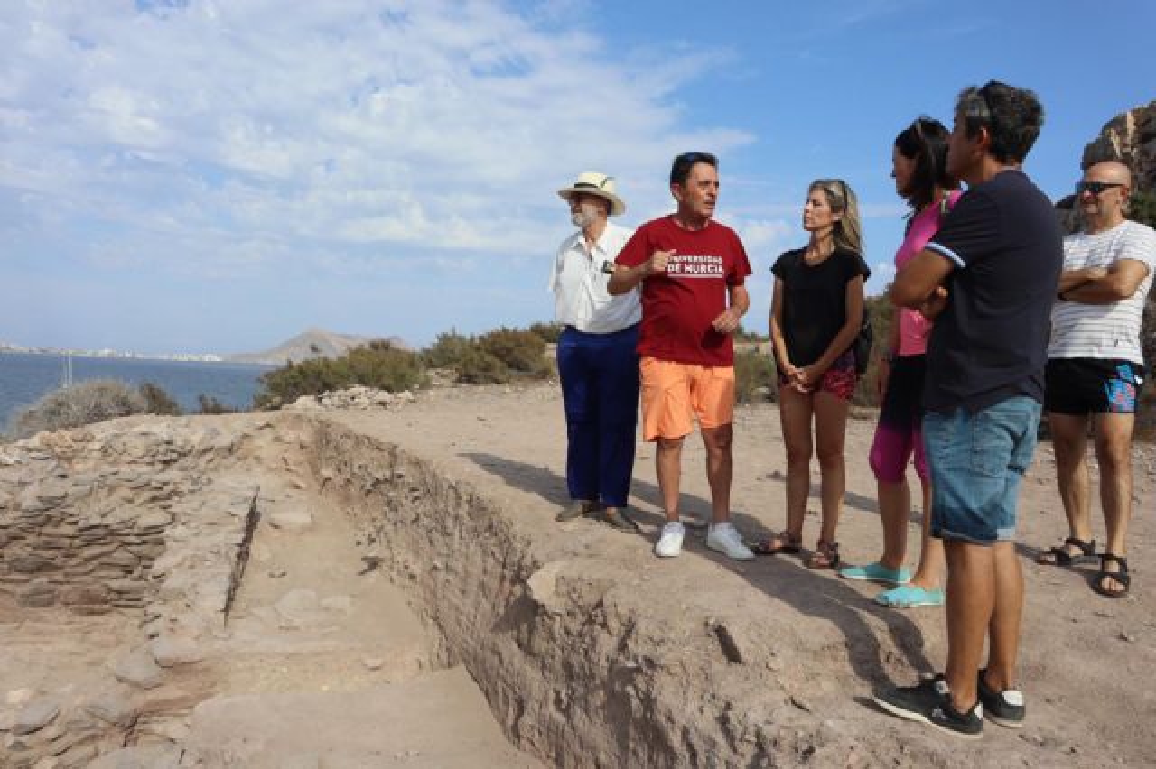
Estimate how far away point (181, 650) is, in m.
5.301
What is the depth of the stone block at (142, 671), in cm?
517.6
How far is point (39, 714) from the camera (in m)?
4.805
